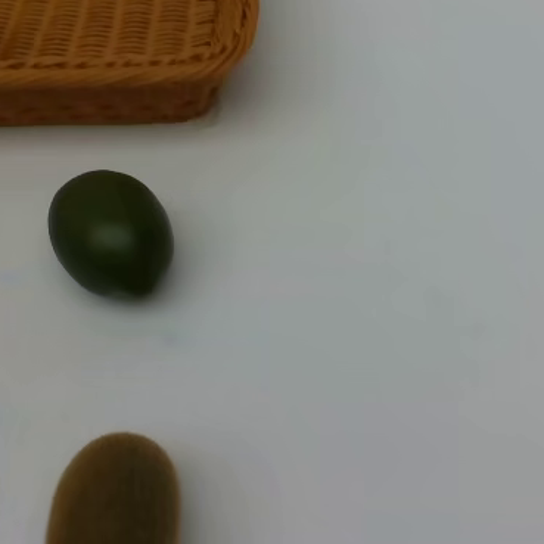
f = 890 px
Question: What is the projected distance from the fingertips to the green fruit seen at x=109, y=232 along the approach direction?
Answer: 291 mm.

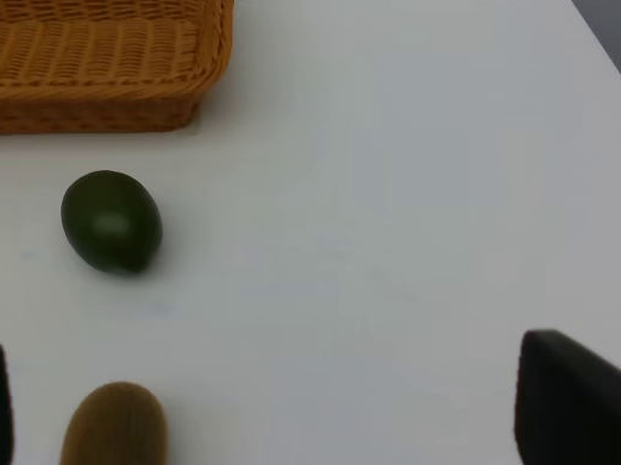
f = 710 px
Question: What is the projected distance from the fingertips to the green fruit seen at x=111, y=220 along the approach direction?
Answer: 292 mm.

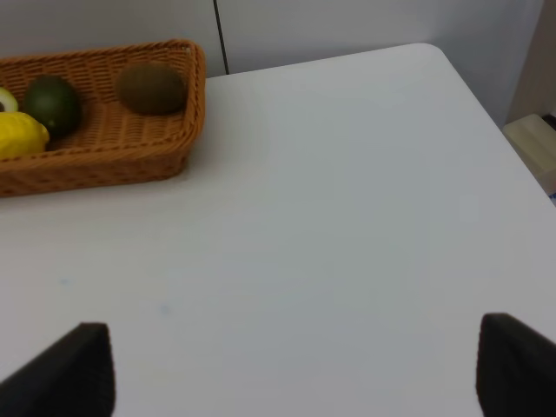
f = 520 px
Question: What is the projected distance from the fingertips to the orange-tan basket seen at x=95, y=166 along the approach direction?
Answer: 391 mm.

